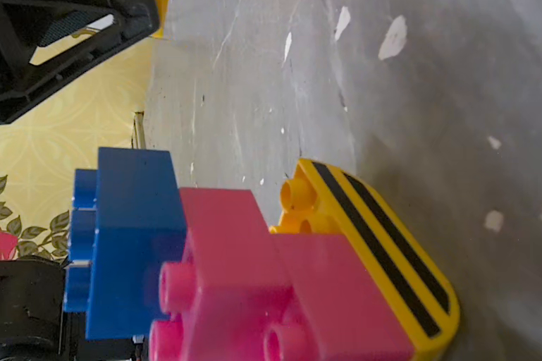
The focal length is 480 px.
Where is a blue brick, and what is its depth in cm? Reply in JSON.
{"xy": [139, 240], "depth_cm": 9.5}
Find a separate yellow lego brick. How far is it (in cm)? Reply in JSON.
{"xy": [332, 202], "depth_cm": 11.4}
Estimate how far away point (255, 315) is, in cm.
9.0
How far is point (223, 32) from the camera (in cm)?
25.9
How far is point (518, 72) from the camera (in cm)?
8.7
